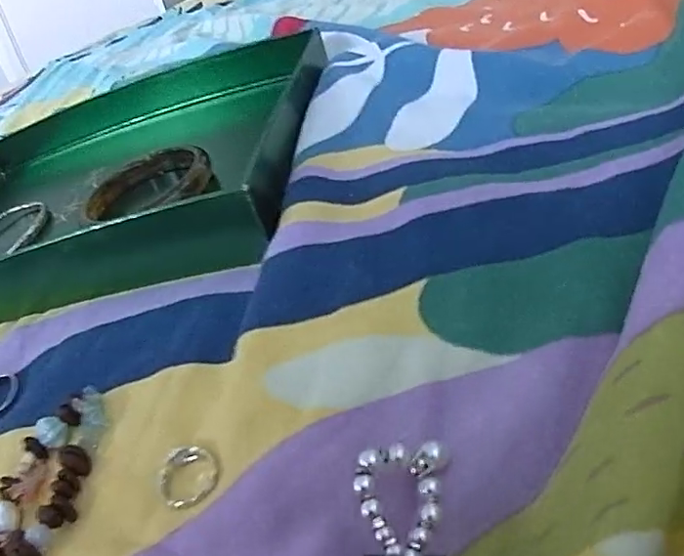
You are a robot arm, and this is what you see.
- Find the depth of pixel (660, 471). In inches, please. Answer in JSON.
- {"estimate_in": 4.0}
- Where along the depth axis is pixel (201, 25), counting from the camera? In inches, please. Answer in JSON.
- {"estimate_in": 25.7}
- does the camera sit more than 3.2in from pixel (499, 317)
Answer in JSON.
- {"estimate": true}
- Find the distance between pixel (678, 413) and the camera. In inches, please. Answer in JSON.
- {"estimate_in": 4.2}
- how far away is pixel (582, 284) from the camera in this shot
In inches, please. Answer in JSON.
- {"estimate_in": 6.4}
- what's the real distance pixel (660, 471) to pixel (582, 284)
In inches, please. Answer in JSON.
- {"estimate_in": 2.8}
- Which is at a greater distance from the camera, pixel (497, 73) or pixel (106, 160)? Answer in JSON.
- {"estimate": "pixel (106, 160)"}
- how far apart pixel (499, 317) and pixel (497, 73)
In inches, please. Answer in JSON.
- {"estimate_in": 6.6}
